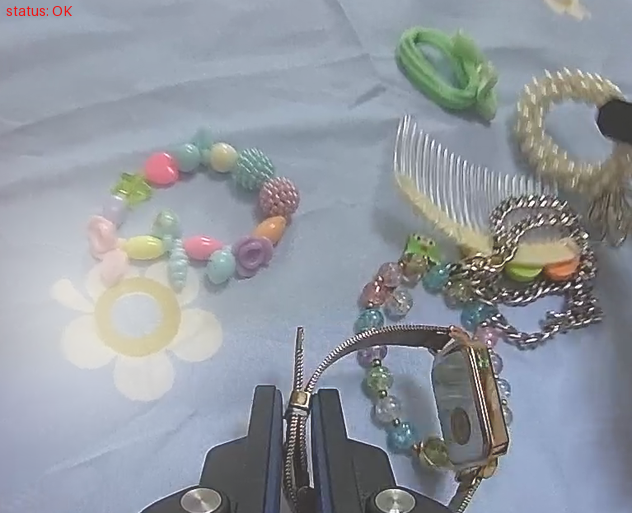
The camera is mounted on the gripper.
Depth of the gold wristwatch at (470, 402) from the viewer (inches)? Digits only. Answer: 4.9
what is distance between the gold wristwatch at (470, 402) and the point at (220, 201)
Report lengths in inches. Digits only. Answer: 3.9
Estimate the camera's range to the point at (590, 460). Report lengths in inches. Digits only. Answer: 5.9
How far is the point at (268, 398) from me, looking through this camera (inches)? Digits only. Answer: 4.4
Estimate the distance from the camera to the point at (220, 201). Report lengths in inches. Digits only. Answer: 6.5
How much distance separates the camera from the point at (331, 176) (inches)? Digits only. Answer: 7.1
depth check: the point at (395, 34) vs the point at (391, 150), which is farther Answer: point at (395, 34)
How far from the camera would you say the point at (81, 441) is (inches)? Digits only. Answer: 4.8
